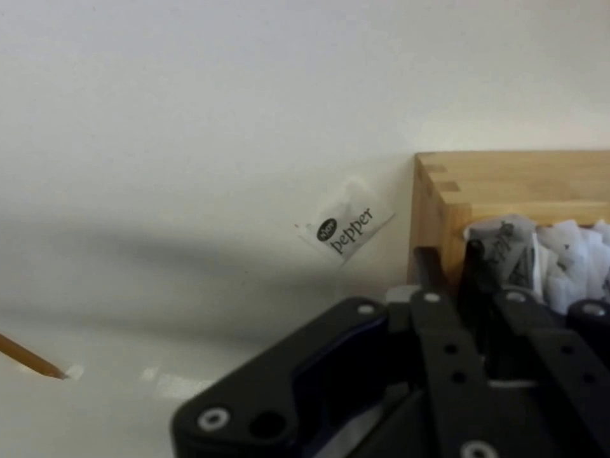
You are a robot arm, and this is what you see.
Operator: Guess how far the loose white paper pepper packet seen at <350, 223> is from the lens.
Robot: 0.213 metres
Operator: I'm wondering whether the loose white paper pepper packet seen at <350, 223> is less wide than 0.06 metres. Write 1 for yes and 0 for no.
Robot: 1
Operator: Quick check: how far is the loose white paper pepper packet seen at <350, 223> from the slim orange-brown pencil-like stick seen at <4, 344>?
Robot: 0.179 metres
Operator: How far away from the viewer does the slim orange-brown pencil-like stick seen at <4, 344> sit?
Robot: 0.227 metres
